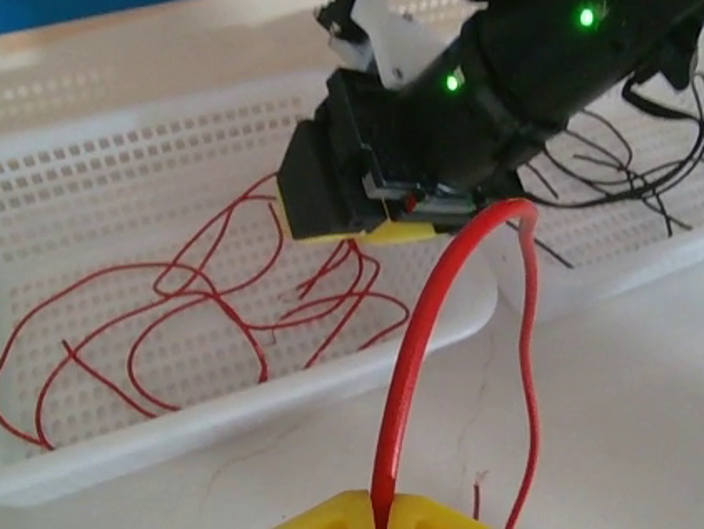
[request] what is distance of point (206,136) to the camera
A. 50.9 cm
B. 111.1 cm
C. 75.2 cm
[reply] A
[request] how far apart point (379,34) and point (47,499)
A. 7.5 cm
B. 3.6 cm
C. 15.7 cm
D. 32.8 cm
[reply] D
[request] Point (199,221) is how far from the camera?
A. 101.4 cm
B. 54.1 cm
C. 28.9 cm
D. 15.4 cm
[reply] B
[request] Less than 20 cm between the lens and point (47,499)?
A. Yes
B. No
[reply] B
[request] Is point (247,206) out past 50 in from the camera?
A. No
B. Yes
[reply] A
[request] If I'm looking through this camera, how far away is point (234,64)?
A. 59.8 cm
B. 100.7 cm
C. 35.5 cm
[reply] A
